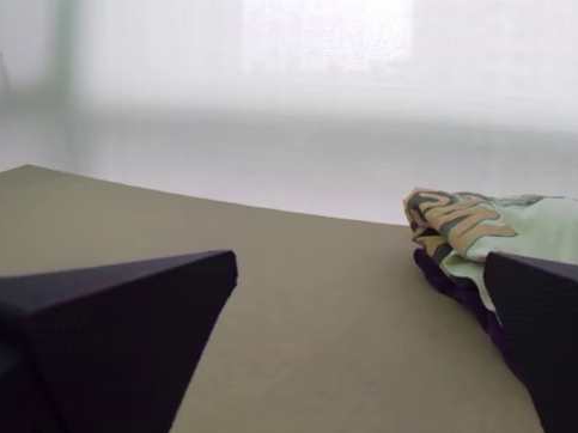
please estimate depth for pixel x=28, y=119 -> Around 0.878 meters.
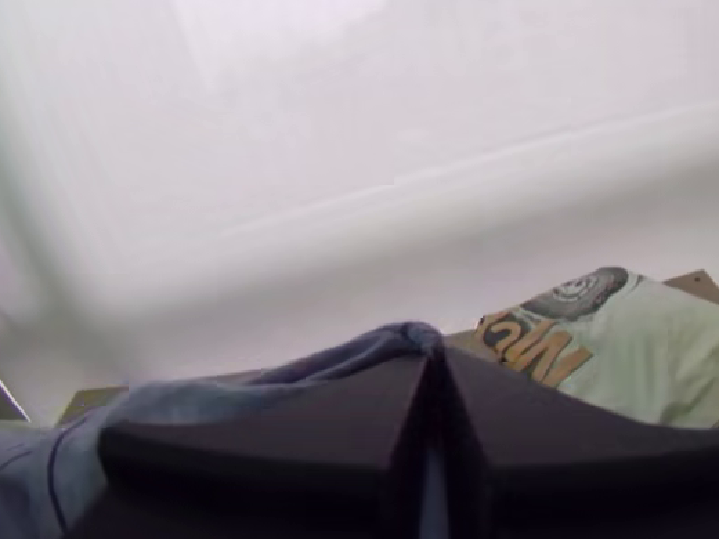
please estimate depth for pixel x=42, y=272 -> Around 0.806 meters.
